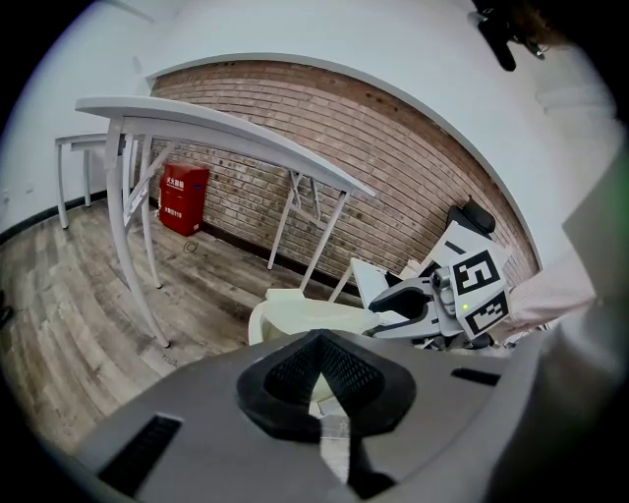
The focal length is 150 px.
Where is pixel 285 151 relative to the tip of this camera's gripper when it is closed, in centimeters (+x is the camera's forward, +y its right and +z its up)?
(17.3, -7.4, 27.4)

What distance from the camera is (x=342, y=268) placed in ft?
3.757

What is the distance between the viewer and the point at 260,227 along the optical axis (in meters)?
1.080

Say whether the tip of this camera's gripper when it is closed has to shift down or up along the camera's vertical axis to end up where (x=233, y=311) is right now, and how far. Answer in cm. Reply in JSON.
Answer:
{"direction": "down", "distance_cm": 25.3}

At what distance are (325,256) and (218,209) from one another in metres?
0.948

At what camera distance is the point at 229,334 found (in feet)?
1.871

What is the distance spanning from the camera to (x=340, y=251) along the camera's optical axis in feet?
3.576

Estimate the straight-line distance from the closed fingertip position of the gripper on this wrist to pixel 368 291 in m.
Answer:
0.463

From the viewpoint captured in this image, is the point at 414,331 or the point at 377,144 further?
the point at 377,144

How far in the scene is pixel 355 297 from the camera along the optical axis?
1220mm

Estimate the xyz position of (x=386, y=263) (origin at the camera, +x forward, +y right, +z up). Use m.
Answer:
(1.086, 0.552, -0.087)

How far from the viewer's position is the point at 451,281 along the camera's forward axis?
14.7 centimetres

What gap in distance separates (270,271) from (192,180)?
0.894 m

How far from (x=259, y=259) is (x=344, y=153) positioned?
3.220 feet

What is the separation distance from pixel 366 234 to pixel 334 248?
9.75 inches

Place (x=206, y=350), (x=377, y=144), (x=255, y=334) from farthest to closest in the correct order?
(x=377, y=144), (x=206, y=350), (x=255, y=334)

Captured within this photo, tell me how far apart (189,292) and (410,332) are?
93.6cm

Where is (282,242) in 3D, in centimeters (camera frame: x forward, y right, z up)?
(111.1, -25.4, 8.0)

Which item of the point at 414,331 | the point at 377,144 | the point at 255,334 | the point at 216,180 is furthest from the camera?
the point at 216,180

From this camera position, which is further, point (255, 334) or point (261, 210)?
point (261, 210)

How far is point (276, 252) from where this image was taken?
3.755 ft

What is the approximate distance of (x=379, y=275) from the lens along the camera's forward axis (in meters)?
0.688

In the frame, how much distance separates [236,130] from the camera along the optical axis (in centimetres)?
18.4

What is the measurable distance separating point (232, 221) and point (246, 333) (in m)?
0.859

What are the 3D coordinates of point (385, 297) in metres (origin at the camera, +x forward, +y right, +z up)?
(0.234, 0.120, -0.076)

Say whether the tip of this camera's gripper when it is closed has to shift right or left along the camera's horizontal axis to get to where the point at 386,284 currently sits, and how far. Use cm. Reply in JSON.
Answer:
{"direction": "right", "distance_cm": 31.6}
